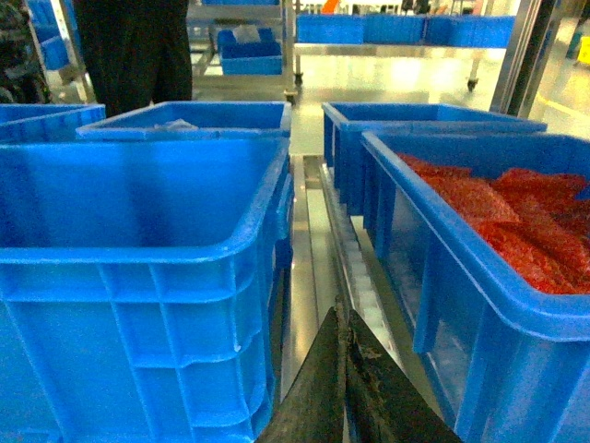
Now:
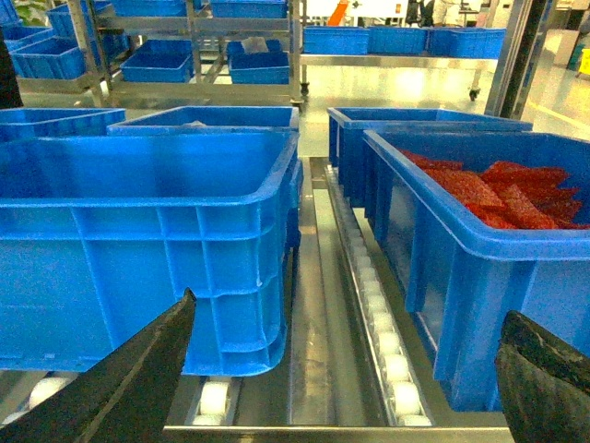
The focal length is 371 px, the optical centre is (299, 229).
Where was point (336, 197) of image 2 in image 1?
[332, 202]
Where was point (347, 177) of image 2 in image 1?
[343, 181]
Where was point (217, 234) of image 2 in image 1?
[179, 294]
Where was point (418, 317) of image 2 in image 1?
[428, 358]
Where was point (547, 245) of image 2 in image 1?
out of view
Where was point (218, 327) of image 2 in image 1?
[187, 399]
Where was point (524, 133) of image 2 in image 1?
[537, 134]
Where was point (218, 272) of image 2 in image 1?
[185, 337]
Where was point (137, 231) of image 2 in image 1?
[77, 290]
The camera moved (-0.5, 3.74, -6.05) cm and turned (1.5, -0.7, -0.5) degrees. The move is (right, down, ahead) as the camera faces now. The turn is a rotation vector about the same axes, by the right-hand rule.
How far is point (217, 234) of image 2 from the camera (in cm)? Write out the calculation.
In image 1: (179, 294)
Lens distortion: small
Without the rotation = (179, 294) rotated by (-1.5, 0.7, 0.5) degrees = (183, 303)
Shift in y = 303 - 234 = 69 px
Pixels from centre = 303 - 229 = 74 px
Depth = (focal length · move down - pixels from centre · move ahead) / shift = (371 · 3.74 - 74 · (-6.05)) / 69 = (1387.54 - (-447.7)) / 69 = 1835.24 / 69 = 26.6 cm
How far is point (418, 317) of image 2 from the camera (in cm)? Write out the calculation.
In image 1: (428, 358)
Lens distortion: small
Without the rotation = (428, 358) rotated by (-1.5, 0.7, 0.5) degrees = (433, 371)
Shift in y = 371 - 317 = 54 px
Pixels from centre = 371 - 229 = 142 px
Depth = (focal length · move down - pixels from centre · move ahead) / shift = (371 · 3.74 - 142 · (-6.05)) / 54 = (1387.54 - (-859.1)) / 54 = 2246.64 / 54 = 41.6 cm
